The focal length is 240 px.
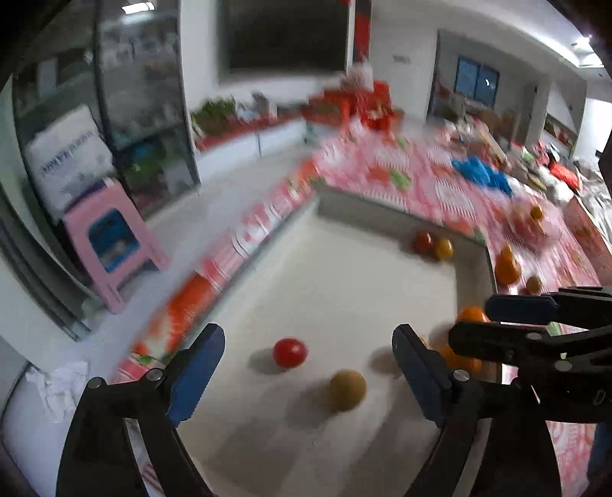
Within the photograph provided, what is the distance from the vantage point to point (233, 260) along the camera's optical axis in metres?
0.21

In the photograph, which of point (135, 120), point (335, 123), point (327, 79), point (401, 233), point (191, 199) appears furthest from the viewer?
point (327, 79)

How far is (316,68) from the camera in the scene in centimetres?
180.1

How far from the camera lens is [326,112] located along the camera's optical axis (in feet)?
5.79

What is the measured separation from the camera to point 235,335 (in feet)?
0.56

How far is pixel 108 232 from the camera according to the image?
822 millimetres

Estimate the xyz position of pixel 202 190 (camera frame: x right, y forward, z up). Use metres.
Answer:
(-0.697, 1.398, 0.468)

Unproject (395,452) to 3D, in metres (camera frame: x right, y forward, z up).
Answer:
(0.058, 0.109, -0.126)

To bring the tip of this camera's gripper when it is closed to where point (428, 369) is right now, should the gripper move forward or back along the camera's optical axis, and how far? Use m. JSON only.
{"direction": "back", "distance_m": 0.056}

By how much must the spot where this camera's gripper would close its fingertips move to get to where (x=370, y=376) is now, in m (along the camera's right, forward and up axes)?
(0.045, 0.020, -0.048)

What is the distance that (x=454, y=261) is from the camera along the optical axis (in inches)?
9.37

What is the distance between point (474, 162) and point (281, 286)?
56.6 cm

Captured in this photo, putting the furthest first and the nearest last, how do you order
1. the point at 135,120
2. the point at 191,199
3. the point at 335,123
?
1. the point at 335,123
2. the point at 191,199
3. the point at 135,120

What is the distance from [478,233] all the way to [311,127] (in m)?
2.04

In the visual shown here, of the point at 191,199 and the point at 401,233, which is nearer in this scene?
the point at 401,233

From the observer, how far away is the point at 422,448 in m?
0.11

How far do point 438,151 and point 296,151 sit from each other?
157.4 cm

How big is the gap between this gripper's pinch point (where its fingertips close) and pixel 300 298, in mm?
69

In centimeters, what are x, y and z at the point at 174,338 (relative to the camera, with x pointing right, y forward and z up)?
(-10.1, 15.0, -5.8)

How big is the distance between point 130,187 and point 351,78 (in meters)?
2.42

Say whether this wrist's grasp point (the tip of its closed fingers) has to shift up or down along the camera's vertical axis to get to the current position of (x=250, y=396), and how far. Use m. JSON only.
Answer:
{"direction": "down", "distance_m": 0.057}

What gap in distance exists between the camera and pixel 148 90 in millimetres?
791

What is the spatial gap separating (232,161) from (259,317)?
5.174ft

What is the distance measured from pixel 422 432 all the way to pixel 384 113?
3082 millimetres

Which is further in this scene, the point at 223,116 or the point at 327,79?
the point at 327,79

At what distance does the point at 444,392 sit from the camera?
62 mm
